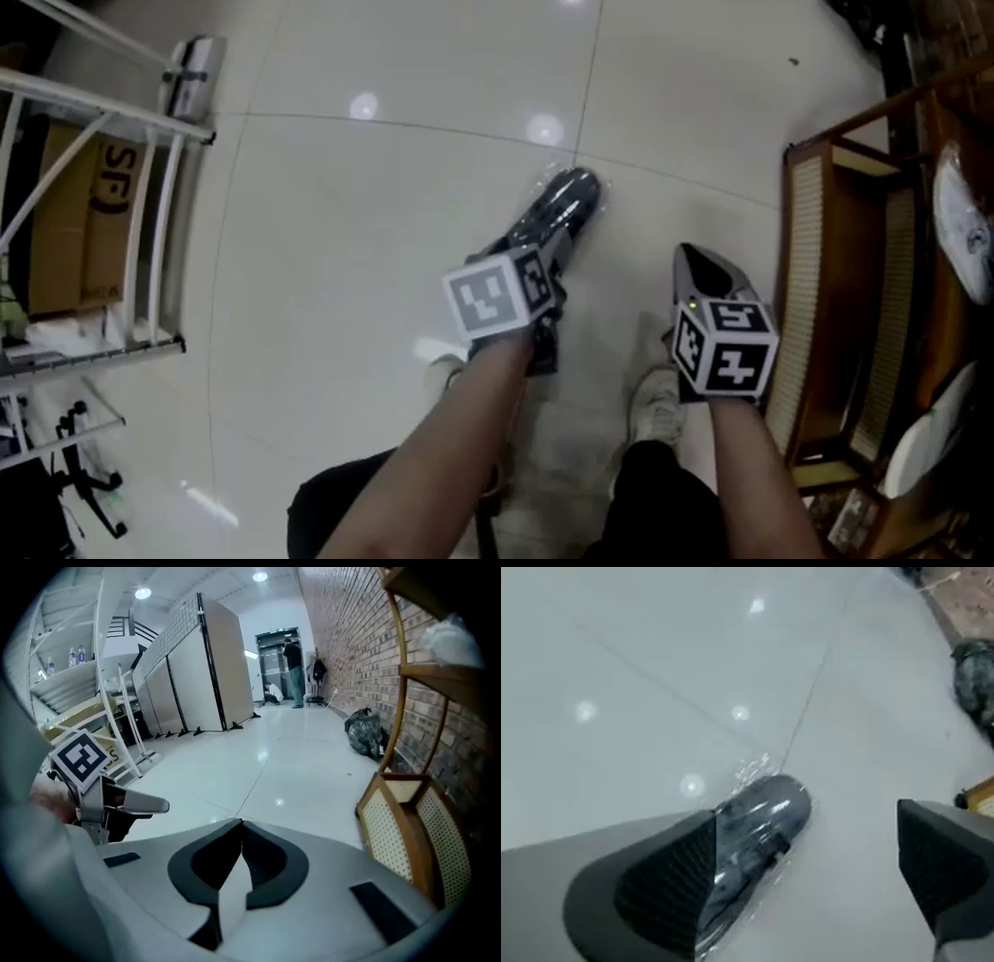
### How far back from the lens is the spot at pixel (616,722)? [millimeters] Answer in JSON.
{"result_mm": 328}

### I'd like the distance from the camera to the spot at pixel (702,732). [millimeters] Answer in JSON.
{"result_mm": 364}

### Find the distance between the spot at pixel (702,732) and the spot at pixel (610,638). [millimeters] Answer in JSON.
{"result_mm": 233}

### Does the spot at pixel (915,646) appear deeper in the image than the spot at pixel (610,638)? Answer in JSON.
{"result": true}

### Quick one: depth of the spot at pixel (700,746)? [millimeters] Answer in JSON.
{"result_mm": 354}

### Estimate how far from the lens the spot at pixel (814,701) is. [millimeters] Answer in JSON.
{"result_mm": 465}

### Please estimate how far the spot at pixel (897,659) lies from the spot at pixel (700,746). [millimeters] Answer in JSON.
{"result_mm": 747}

